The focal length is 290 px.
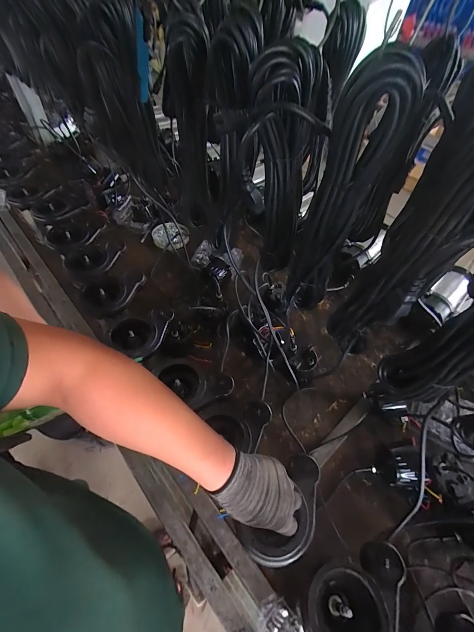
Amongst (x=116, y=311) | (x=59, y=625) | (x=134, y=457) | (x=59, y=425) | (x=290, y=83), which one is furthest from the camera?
(x=59, y=425)

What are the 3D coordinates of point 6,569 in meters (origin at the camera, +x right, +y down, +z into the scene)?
(-0.155, 0.171, 0.193)

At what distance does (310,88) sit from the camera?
325 millimetres

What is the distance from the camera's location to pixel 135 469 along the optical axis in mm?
623

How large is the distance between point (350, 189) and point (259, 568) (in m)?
0.664

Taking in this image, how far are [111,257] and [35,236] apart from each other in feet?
1.571

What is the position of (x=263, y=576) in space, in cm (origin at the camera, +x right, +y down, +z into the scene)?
(5.0, 49.0, 53.8)

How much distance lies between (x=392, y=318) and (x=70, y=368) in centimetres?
34.7

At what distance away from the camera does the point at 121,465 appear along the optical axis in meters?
1.338

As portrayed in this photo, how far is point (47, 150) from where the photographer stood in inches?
56.02

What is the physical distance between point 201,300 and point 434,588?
2.683ft

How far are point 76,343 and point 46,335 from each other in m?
0.031

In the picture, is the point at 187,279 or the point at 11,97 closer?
the point at 187,279

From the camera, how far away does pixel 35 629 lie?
197 mm

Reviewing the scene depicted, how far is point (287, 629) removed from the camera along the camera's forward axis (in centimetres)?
48.9

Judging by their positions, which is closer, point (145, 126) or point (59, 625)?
point (59, 625)

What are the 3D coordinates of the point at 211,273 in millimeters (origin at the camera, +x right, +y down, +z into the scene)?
(-84, -138, 933)

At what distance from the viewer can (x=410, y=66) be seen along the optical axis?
226 millimetres

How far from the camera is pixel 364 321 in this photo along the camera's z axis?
0.388m

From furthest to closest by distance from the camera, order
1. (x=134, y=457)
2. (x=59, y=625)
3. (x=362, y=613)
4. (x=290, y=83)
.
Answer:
1. (x=134, y=457)
2. (x=362, y=613)
3. (x=290, y=83)
4. (x=59, y=625)

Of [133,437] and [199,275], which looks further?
[199,275]

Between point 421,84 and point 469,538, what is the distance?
2.599ft

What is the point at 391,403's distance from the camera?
70.7 centimetres
